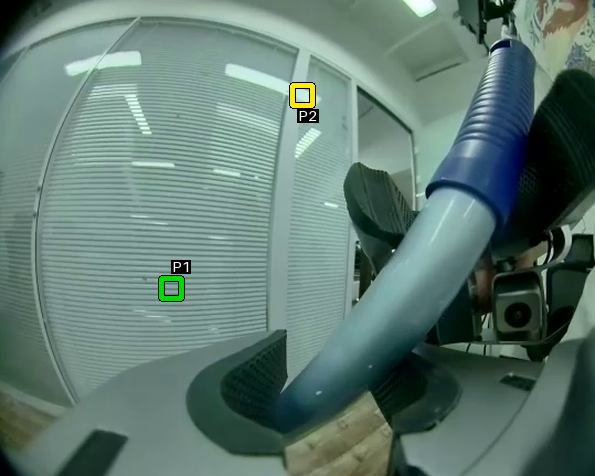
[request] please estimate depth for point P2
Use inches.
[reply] I'd estimate 35 inches.
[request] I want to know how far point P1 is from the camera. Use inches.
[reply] Roughly 24 inches.
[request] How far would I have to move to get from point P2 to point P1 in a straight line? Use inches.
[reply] Straight line: 49 inches.
